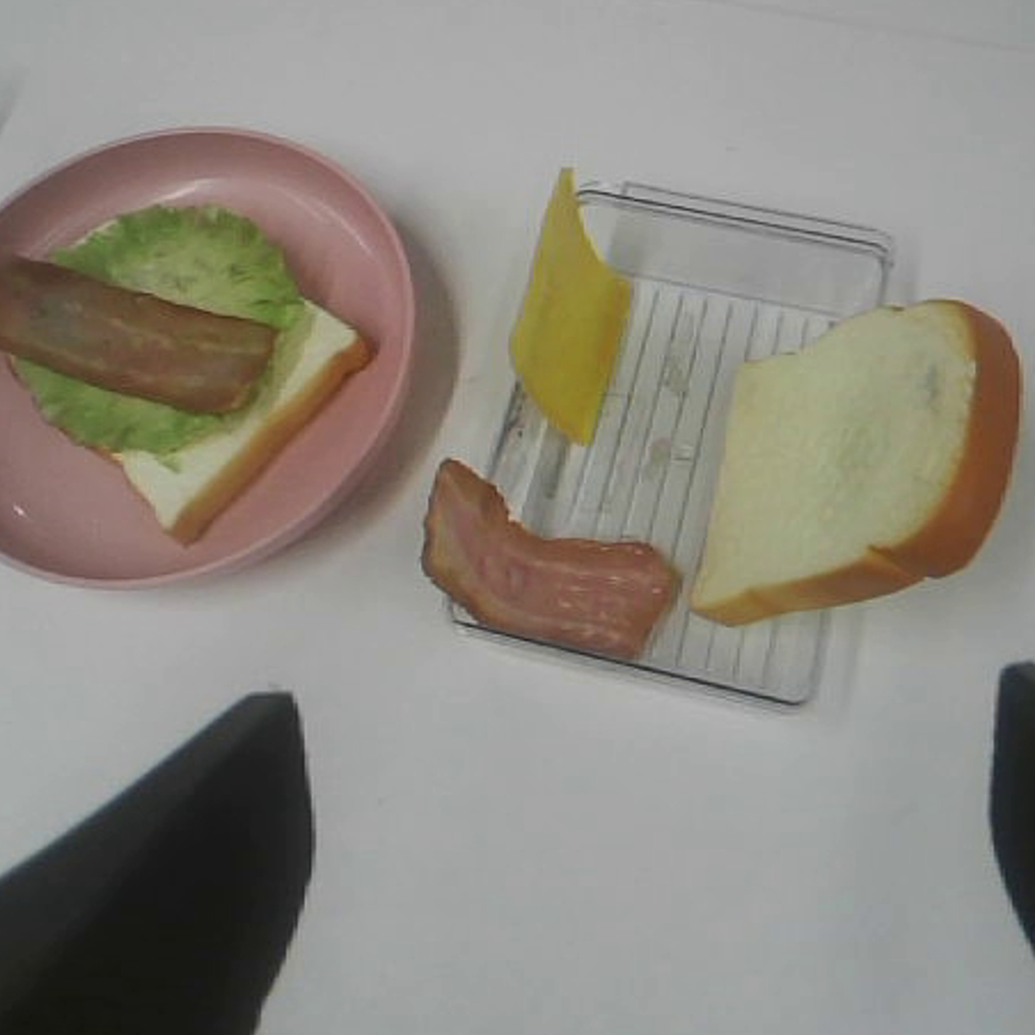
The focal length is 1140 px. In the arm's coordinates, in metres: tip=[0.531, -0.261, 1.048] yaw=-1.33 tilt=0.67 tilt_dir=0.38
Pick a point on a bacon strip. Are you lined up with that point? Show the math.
Bacon strip: pixel (585, 594)
Where the gripper would land, going straight down: (704, 799)
Error right in the image ≈ -0.044 m
Error up in the image ≈ 0.075 m
Image right, in the arm's axes = (cos(yaw), sin(yaw)) = (cos(-1.33), sin(-1.33)) = (0.238, -0.971)
Image up, in the arm's axes = (-sin(yaw), cos(yaw)) = (0.971, 0.238)
Move = error right · image right + error up · image up = -0.044 · (0.238, -0.971) + 0.075 · (0.971, 0.238) = (0.062, 0.061) m
New position = tip + move = (0.531, -0.261) + (0.062, 0.061) = (0.593, -0.200) m
Length of the move = √(0.062² + 0.061²) = 0.087 m
Lined up (within 0.02 m)? 0.087 ≥ 0.02, so no
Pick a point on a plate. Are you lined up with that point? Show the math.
Plate: pixel (51, 507)
Where the gripper would land, going straight down: (704, 799)
Error right in the image ≈ -0.259 m
Error up in the image ≈ 0.113 m
Image right, in the arm's axes = (cos(yaw), sin(yaw)) = (cos(-1.33), sin(-1.33)) = (0.238, -0.971)
Image up, in the arm's axes = (-sin(yaw), cos(yaw)) = (0.971, 0.238)
Move = error right · image right + error up · image up = -0.259 · (0.238, -0.971) + 0.113 · (0.971, 0.238) = (0.048, 0.278) m
New position = tip + move = (0.531, -0.261) + (0.048, 0.278) = (0.579, 0.017) m
Length of the move = √(0.048² + 0.278²) = 0.282 m
Lined up (within 0.02 m)? 0.282 ≥ 0.02, so no
